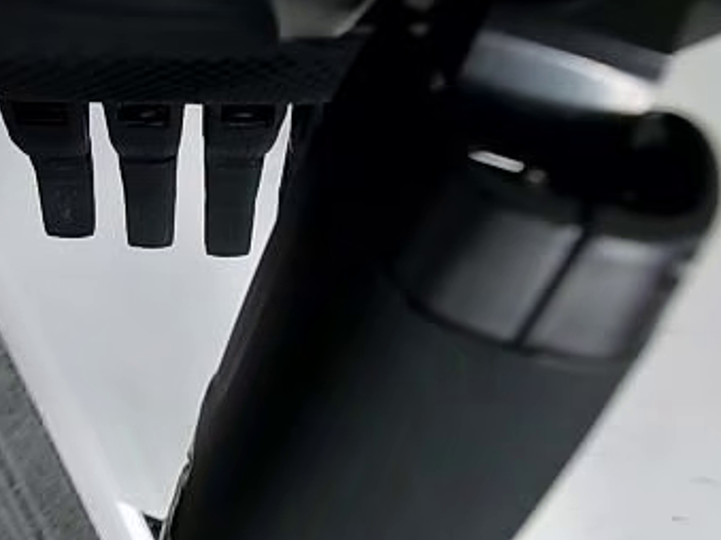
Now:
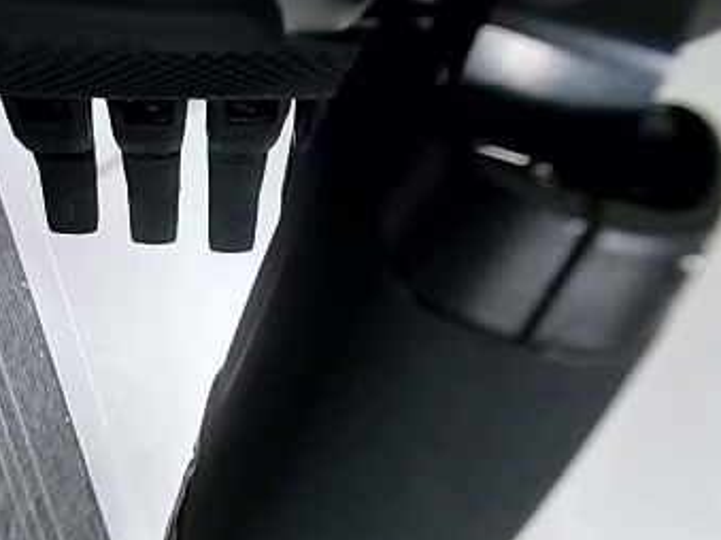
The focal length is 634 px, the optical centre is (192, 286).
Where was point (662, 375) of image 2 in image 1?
out of view
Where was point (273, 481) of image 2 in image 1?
on the gripper
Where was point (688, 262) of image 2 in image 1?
on the gripper
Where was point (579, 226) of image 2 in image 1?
on the gripper
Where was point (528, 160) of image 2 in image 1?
on the gripper
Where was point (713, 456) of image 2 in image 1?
out of view
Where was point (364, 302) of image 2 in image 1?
on the gripper
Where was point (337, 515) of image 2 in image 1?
on the gripper
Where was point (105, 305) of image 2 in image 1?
out of view
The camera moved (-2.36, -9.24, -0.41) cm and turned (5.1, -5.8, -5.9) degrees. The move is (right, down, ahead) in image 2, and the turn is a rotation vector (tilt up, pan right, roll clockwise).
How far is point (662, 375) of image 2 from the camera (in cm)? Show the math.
Match in image 1: out of view, so can't triangulate
Depth ≈ 16.9 cm
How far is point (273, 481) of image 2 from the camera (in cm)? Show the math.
Match in image 1: it moves with the camera, so can't triangulate
Depth ≈ 5.4 cm
